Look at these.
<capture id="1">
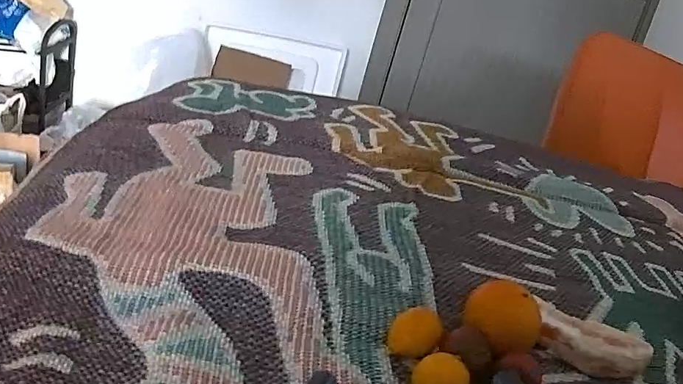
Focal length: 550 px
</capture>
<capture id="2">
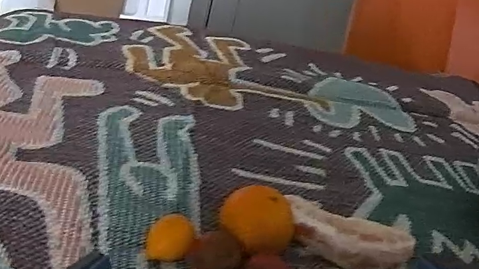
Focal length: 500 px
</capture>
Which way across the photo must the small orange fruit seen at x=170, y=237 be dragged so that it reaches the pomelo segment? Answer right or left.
right
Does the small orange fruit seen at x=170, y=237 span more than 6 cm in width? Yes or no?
no
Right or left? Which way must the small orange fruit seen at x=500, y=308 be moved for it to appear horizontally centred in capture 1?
left
